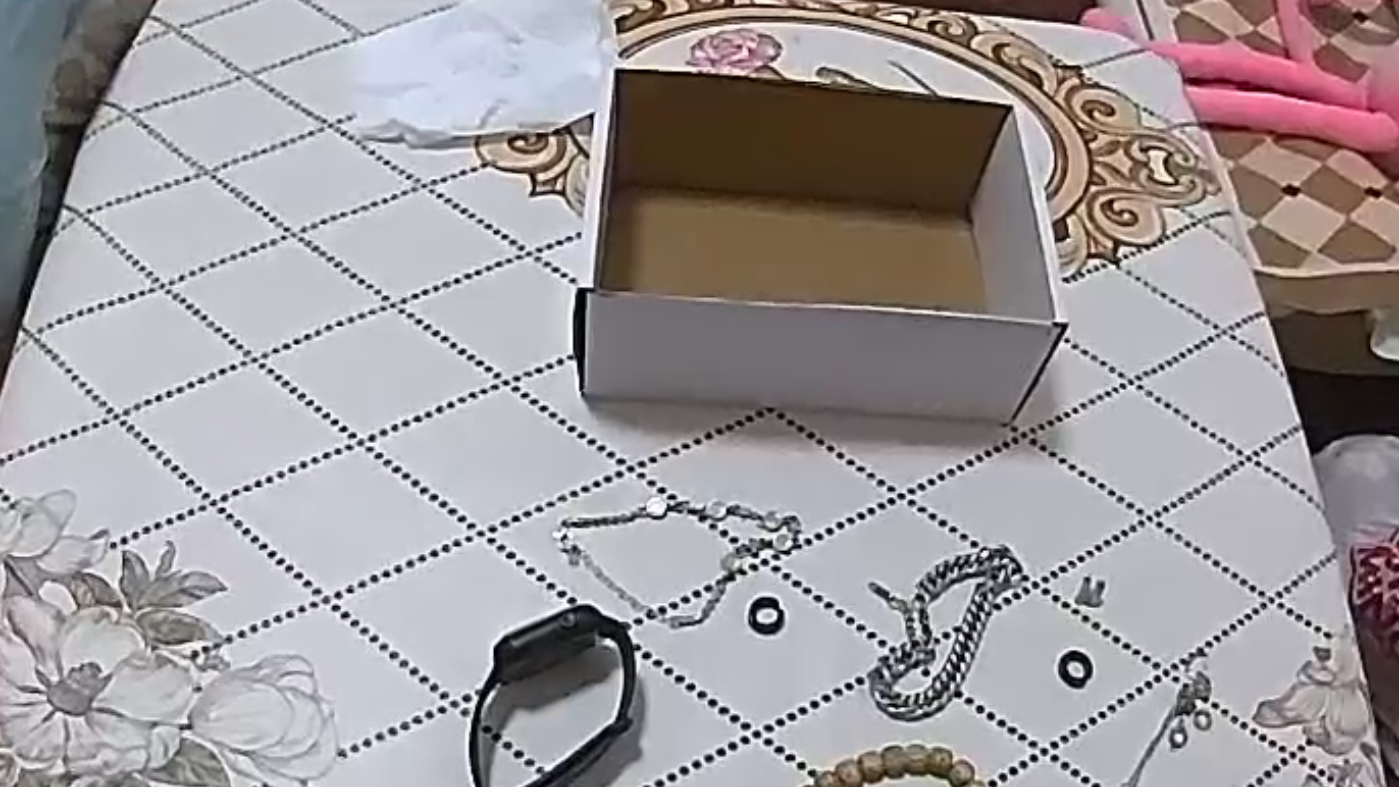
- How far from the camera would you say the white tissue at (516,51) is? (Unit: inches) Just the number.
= 23.4
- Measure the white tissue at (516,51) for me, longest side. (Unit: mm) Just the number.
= 132
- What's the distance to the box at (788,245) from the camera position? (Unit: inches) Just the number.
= 21.5
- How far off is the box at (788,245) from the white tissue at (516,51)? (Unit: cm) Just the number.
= 17.2
